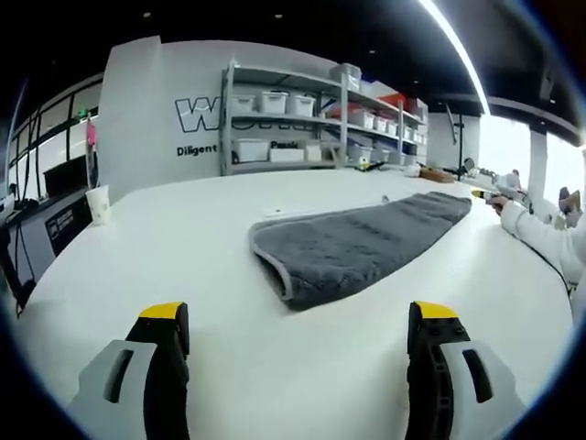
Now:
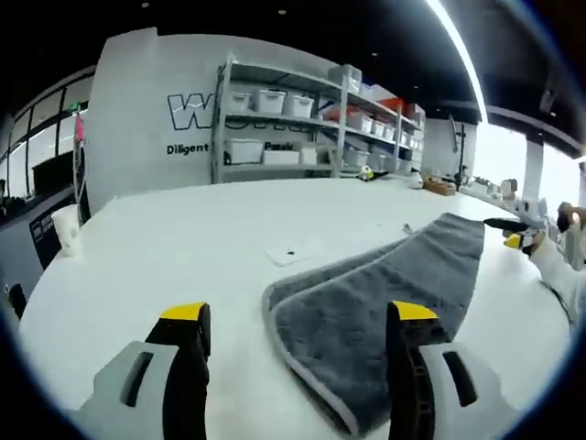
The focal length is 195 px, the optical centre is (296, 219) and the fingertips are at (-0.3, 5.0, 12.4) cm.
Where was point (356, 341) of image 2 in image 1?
[310, 249]
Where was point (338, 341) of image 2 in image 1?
[297, 248]
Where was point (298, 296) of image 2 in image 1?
[275, 227]
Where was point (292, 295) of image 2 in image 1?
[271, 227]
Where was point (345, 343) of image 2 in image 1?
[302, 248]
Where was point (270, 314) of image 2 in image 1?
[252, 235]
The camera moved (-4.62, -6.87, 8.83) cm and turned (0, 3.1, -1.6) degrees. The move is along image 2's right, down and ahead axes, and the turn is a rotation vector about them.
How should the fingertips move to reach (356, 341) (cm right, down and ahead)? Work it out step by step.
In image 1: (310, 249)
Lens distortion: too large to triangulate
Depth by eye: about 13.3 cm
Right of the camera: about 5.0 cm
Down from the camera: about 10.1 cm
Offset = (right, down, depth) - fingertips = (5.0, 10.1, 13.3) - (-0.3, 5.0, 12.4) = (5.3, 5.1, 0.9) cm
Between the fingers? no
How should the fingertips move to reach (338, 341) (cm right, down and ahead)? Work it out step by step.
In image 1: (297, 248)
Lens distortion: too large to triangulate
Depth by eye: about 13.5 cm
Right of the camera: about 3.5 cm
Down from the camera: about 10.0 cm
Offset = (right, down, depth) - fingertips = (3.5, 10.0, 13.5) - (-0.3, 5.0, 12.4) = (3.8, 5.0, 1.1) cm
Between the fingers? no
